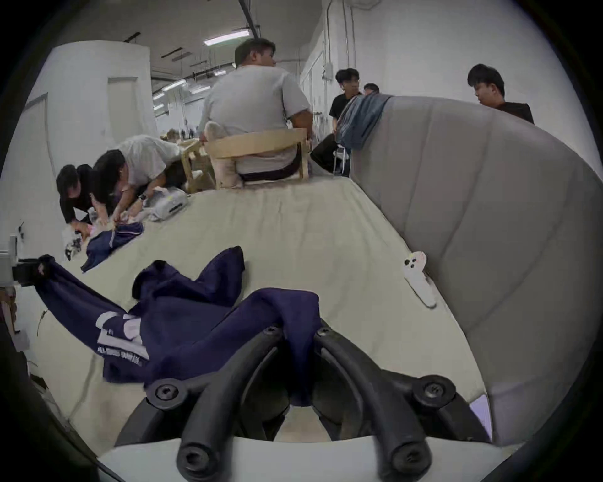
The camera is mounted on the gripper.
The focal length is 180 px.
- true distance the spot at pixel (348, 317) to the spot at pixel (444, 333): 20.6 cm
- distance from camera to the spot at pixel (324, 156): 180.4 cm
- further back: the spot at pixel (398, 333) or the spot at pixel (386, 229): the spot at pixel (386, 229)
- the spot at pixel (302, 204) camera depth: 63.5 cm
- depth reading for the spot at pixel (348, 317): 30.5 cm
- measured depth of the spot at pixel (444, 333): 24.4 cm
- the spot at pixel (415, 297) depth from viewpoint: 31.8 cm
